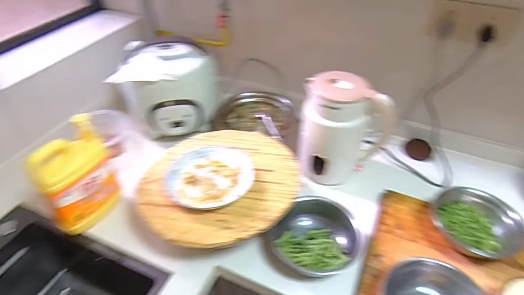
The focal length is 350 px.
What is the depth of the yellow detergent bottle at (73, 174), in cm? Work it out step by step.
Edges: (50, 141), (93, 226)
True span ≈ 20.3 cm
Apparent span = √((93 − 50)² + (226 − 141)²) = 95 px
Distance from the camera = focal length × true span / apparent span = 350 × 20.3 / 95 = 74.8 cm
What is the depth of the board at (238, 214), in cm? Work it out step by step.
Edges: (135, 191), (299, 191)
True span ≈ 36.1 cm
Apparent span = 299 − 135 = 164 px
Distance from the camera = focal length × true span / apparent span = 350 × 36.1 / 164 = 77.0 cm
